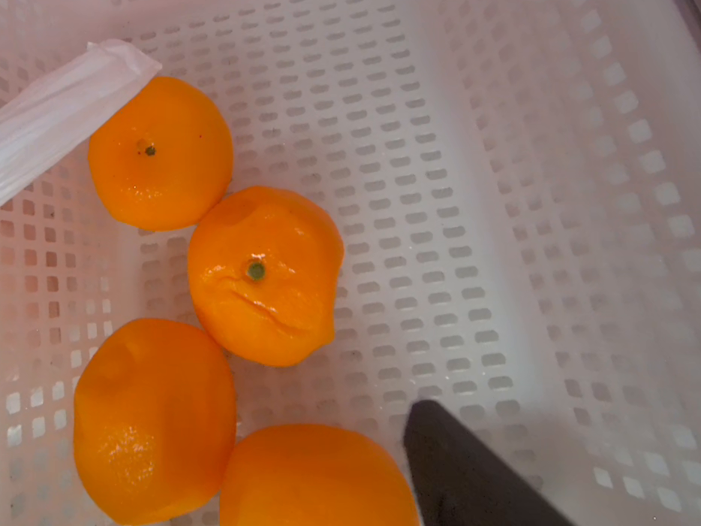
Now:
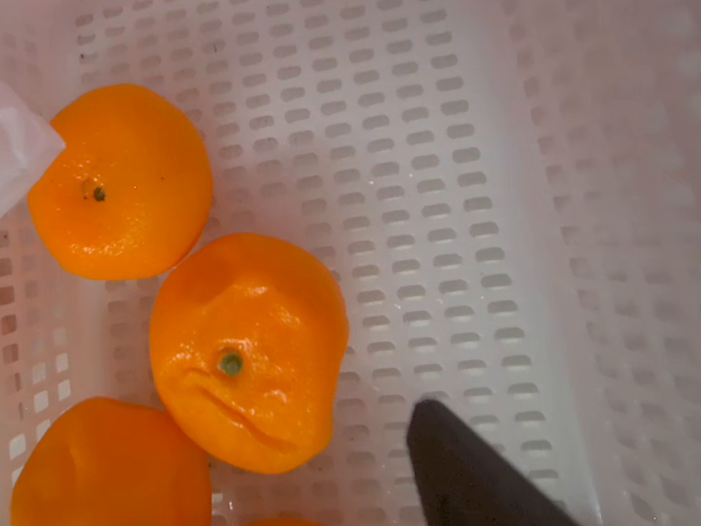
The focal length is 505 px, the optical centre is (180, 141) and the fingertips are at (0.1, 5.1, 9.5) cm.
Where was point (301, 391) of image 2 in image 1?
[310, 288]
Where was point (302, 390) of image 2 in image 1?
[311, 287]
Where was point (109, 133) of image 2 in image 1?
[159, 104]
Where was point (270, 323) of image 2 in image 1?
[285, 237]
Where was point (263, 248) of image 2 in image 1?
[277, 192]
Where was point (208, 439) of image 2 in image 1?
[236, 337]
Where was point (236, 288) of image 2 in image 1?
[258, 213]
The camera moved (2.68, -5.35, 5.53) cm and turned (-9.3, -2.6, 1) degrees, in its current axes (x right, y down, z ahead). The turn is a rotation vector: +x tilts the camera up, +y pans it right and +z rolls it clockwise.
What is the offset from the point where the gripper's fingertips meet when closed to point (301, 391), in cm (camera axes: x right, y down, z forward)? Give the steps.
In image 1: (310, 288)
Lens distortion: small
Without the rotation = (310, 288) rotated by (9.3, 2.6, -1) degrees = (332, 201)
Shift in y = 201 - 391 = -190 px
Pixels from centre = 201 - 141 = 60 px
Depth = (focal length · move down - pixels from centre · move ahead) / shift = (505 · (-5.35) - 60 · 5.53) / (-190) = (-2701.75 - 331.8) / (-190) = -3033.55 / (-190) = 16.0 cm
Right of the camera ≈ 3.8 cm
Down from the camera ≈ 7.4 cm
From the fingertips = (right, down, depth) - fingertips = (3.8, 7.4, 16.0) - (0.1, 5.1, 9.5) = (3.7, 2.3, 6.5) cm
Between the fingers? no
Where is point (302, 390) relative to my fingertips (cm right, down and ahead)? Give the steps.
In image 1: (311, 287)
Lens distortion: small
Without the rotation = (311, 287) rotated by (9.3, 2.6, -1) degrees = (333, 200)
Shift in y = 200 - 390 = -190 px
Pixels from centre = 200 - 141 = 59 px
Depth = (focal length · move down - pixels from centre · move ahead) / shift = (505 · (-5.35) - 59 · 5.53) / (-190) = (-2701.75 - 326.27) / (-190) = -3028.02 / (-190) = 15.9 cm
Right of the camera ≈ 3.8 cm
Down from the camera ≈ 7.3 cm
From the fingertips = (right, down, depth) - fingertips = (3.8, 7.3, 15.9) - (0.1, 5.1, 9.5) = (3.7, 2.2, 6.4) cm
Between the fingers? no
